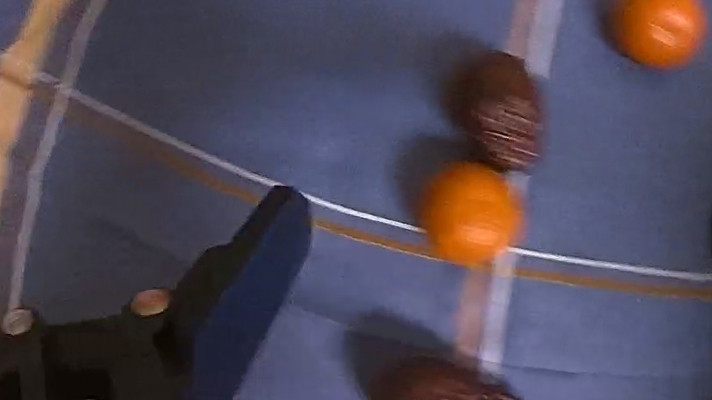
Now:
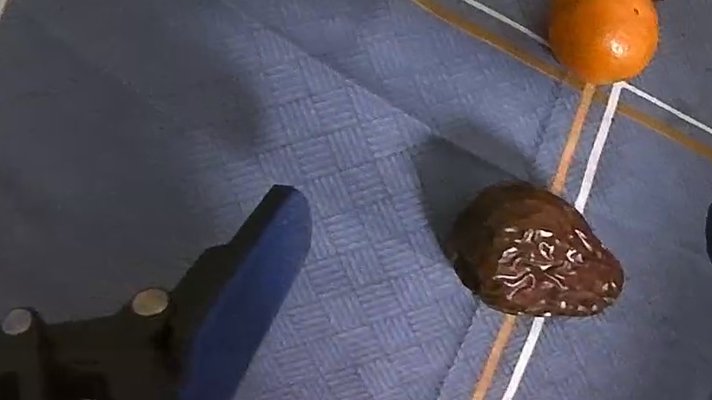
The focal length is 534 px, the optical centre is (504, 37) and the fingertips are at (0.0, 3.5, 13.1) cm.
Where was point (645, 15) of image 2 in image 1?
[496, 198]
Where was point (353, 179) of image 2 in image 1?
[290, 375]
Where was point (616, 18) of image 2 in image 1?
[468, 210]
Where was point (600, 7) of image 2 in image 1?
[452, 203]
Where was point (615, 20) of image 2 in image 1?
[467, 212]
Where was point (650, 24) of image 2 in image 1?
[507, 203]
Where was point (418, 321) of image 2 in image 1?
out of view
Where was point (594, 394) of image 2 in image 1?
out of view
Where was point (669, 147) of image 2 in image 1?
[569, 292]
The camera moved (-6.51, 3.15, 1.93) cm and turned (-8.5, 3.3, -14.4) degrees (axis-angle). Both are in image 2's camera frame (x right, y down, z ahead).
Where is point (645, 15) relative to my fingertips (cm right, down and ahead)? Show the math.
Same point in image 1: (496, 198)
Lens distortion: small
Corrected for the turn = (496, 198) rotated by (8.5, -3.3, 14.4) degrees = (437, 105)
Disparity in x = 437 - 645 = -208 px
Pixels from centre = 437 - 504 = -67 px
Depth = (focal length × move right - pixels from centre × move ahead) / disparity = (534 × (-6.51) - (-67) × 1.93) / (-208) = (-3476.34 - (-129.31)) / (-208) = -3347.03 / (-208) = 16.1 cm
Right of the camera ≈ 4.4 cm
Down from the camera ≈ -0.7 cm
From the fingertips = (right, down, depth) - fingertips = (4.4, -0.7, 16.1) - (0.0, 3.5, 13.1) = (4.4, -4.2, 3.0) cm
Between the fingers? no
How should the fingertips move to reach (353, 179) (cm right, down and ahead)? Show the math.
Same point in image 1: (290, 375)
Lens distortion: too large to triangulate
Estimated depth ≈ 14.2 cm
Right of the camera ≈ -4.2 cm
Down from the camera ≈ 4.0 cm
From the fingertips = (right, down, depth) - fingertips = (-4.2, 4.0, 14.2) - (0.0, 3.5, 13.1) = (-4.2, 0.5, 1.1) cm
Between the fingers? maybe
